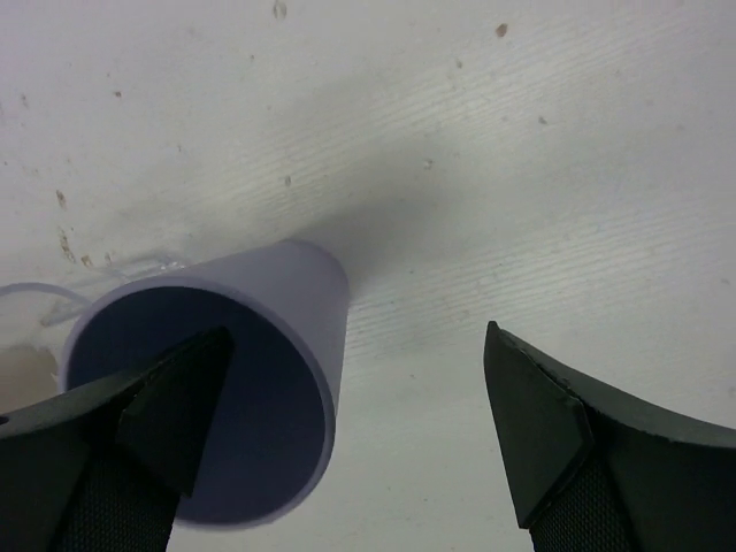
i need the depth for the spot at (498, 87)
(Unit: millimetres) 217 millimetres or so.
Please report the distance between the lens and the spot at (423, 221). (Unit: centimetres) It's about 23.8 centimetres away.
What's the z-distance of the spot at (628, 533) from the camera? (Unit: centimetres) The depth is 6.6 centimetres.
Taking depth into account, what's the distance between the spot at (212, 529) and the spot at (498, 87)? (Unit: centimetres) They're about 22.1 centimetres apart.
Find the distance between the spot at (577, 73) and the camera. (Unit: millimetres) 212 millimetres, roughly.
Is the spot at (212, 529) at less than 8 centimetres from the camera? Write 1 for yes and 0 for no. 0
